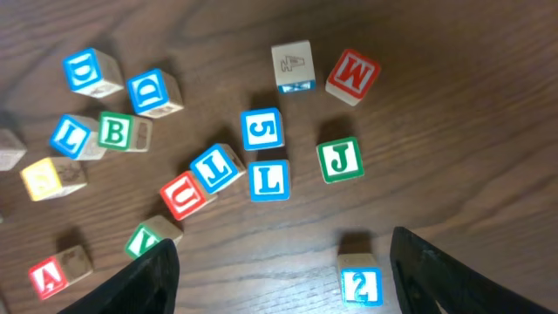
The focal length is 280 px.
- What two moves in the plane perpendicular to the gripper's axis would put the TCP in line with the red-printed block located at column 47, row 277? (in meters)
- It's 0.199 m left and 0.126 m down.
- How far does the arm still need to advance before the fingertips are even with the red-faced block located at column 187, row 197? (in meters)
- 0.120 m ahead.
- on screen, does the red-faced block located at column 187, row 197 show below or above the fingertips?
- The red-faced block located at column 187, row 197 appears above the fingertips in the image.
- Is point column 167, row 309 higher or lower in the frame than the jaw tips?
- Point column 167, row 309 is lower in the frame.
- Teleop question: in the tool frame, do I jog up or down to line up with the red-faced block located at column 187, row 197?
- Go down.
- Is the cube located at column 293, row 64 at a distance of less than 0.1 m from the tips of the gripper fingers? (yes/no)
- no
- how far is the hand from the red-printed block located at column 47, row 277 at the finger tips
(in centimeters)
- About 25.8 cm.
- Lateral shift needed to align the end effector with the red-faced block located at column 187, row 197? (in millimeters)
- That's 72 mm left.
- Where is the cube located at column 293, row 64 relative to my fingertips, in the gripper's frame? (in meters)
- Shift 0.012 m right, 0.044 m up and 0.154 m forward.
